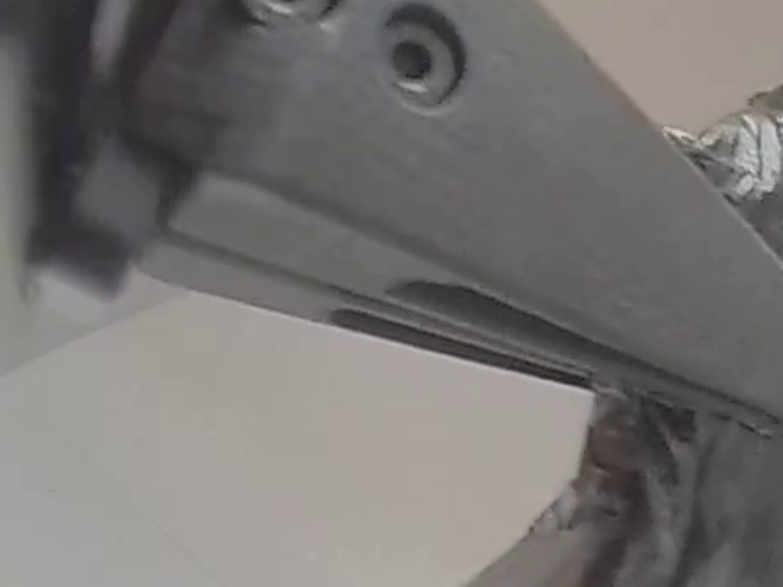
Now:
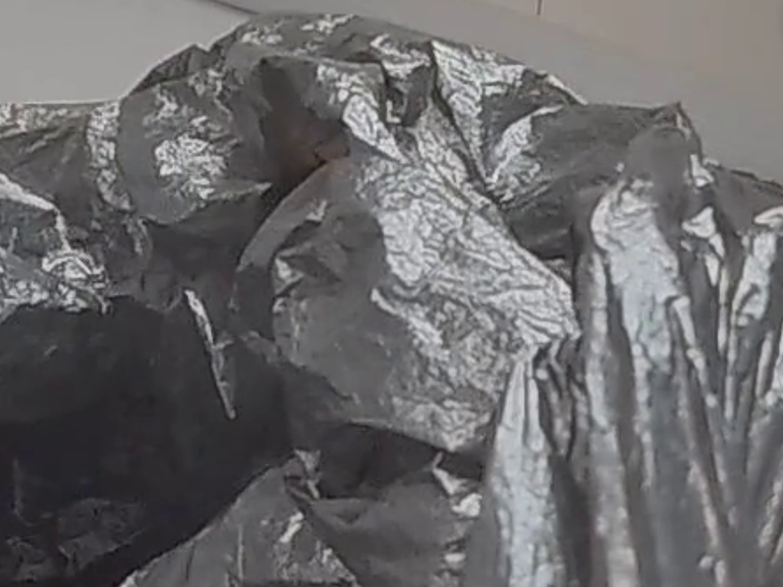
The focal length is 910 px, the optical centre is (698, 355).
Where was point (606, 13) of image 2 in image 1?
out of view
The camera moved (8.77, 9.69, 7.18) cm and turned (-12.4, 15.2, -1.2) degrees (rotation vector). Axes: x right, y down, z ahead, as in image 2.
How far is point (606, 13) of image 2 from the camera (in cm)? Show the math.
Match in image 1: out of view, so can't triangulate
Depth ≈ 60.0 cm
